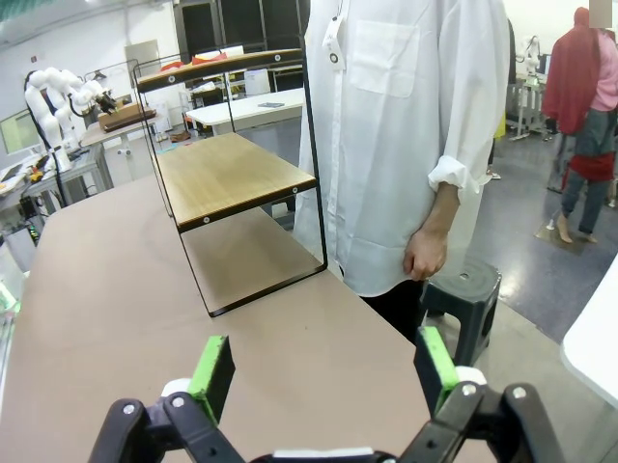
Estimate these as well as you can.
Seen from the camera, the black stool located at (463, 290) lies at a depth of 108.9cm.
Behind the spot at pixel (456, 393), at a greater camera distance, sits the spot at pixel (79, 366), by 33.3cm.
The distance from the camera to the spot at pixel (140, 184) is 102.9cm.
Along the camera's viewing axis, the shelf located at (227, 174) is 54.6cm out.
Between the spot at pixel (180, 137) and the spot at pixel (335, 411), the more distant from the lens is the spot at pixel (180, 137).
From the black stool located at (463, 290) to the spot at pixel (140, 184) it is 113.1cm.
The shelf located at (227, 174) and the spot at pixel (456, 393) sit about 51.3cm from each other.
